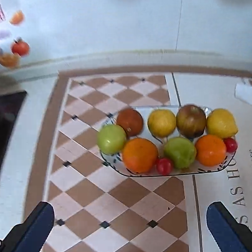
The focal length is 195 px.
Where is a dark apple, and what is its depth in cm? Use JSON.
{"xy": [191, 121], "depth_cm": 35.1}
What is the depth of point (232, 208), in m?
0.320
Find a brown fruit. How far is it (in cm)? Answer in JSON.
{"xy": [129, 122], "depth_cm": 36.1}
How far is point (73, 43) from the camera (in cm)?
46.4
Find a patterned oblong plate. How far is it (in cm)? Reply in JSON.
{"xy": [223, 167], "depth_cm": 33.5}
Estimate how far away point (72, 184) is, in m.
0.361
